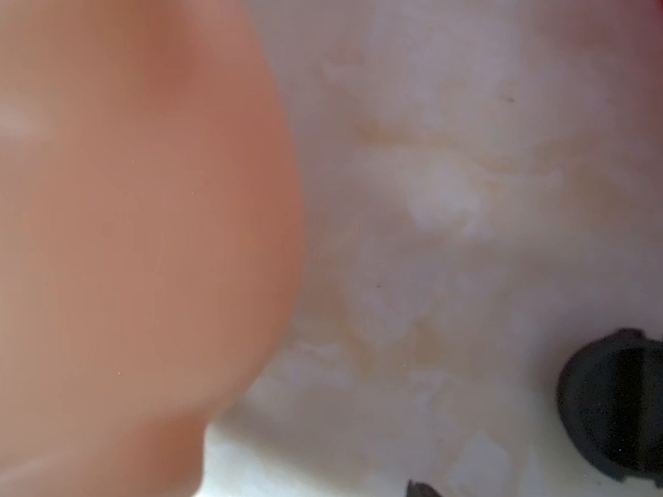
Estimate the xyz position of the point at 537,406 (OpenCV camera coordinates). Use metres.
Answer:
(0.053, 0.040, 0.130)

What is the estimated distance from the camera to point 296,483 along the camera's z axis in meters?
0.126

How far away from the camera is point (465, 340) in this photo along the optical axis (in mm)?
131

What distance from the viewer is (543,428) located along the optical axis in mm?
129

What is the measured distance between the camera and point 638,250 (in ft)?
0.440

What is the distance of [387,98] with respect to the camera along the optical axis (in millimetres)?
137

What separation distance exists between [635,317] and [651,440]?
0.093 ft

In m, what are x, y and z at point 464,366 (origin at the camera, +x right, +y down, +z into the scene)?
(0.035, 0.031, 0.130)

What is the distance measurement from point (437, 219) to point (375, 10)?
6.2 cm

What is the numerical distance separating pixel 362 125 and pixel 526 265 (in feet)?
0.192

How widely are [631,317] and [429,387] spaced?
0.173ft

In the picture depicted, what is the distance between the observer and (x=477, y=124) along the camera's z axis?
0.136 m

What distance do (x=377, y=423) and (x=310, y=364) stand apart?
0.081 feet

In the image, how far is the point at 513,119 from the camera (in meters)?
0.137

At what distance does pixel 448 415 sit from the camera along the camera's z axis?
0.423ft

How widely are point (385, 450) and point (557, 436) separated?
0.145 ft

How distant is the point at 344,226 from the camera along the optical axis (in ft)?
0.437

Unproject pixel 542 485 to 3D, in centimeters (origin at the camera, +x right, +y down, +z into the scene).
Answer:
(5.4, 6.0, 12.8)
